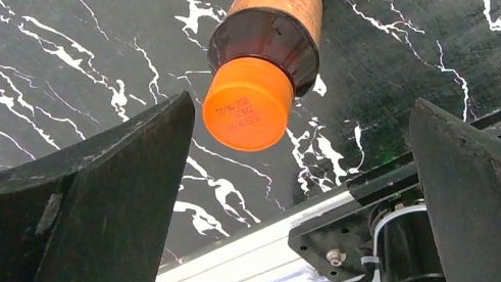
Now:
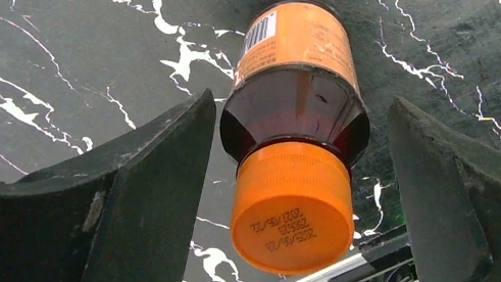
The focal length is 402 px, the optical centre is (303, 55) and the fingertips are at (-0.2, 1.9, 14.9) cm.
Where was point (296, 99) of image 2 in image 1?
[260, 31]
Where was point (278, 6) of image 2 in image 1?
out of view
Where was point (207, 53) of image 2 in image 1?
[211, 10]
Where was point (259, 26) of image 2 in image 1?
out of view
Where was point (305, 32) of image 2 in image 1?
out of view
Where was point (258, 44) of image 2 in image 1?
out of view
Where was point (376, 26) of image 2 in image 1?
out of view
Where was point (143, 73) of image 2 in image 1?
[161, 26]
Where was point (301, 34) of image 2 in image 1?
out of view
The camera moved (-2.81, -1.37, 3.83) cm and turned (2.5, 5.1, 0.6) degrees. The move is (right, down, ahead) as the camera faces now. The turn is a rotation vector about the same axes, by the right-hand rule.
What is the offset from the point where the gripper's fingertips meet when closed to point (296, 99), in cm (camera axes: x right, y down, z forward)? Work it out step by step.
Same point in image 1: (260, 31)
Lens distortion: small
Without the rotation = (260, 31) rotated by (-2.5, -5.1, -0.6) degrees = (223, 49)
Parallax in x = 223 - 296 = -73 px
Pixels from centre = 223 - 303 = -80 px
Depth = (focal length · move right - pixels from centre · move ahead) / parallax = (402 · (-2.81) - (-80) · 3.83) / (-73) = (-1129.62 - (-306.4)) / (-73) = -823.22 / (-73) = 11.3 cm
Right of the camera = (x - centre x) · depth / focal length = (296 - 303) · 11.3 / 402 = -0.2 cm
Down from the camera = (y - centre y) · depth / focal length = (99 - 55) · 11.3 / 402 = 1.2 cm
From the fingertips = (right, down, depth) - fingertips = (-0.2, 1.2, 11.3) - (-0.2, 1.9, 14.9) = (0.0, -0.7, -3.6) cm
Would the fingertips close on that exact spot? no
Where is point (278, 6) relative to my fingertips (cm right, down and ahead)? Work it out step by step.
Same point in image 1: out of view, so can't triangulate
Depth by eye ≈ 15.4 cm
Right of the camera = (x - centre x) · depth / focal length = (278 - 303) · 15.4 / 402 = -1.0 cm
Down from the camera = (y - centre y) · depth / focal length = (6 - 55) · 15.4 / 402 = -1.9 cm
From the fingertips = (right, down, depth) - fingertips = (-1.0, -1.9, 15.4) - (-0.2, 1.9, 14.9) = (-0.8, -3.8, 0.5) cm
Would the fingertips close on that exact spot? no
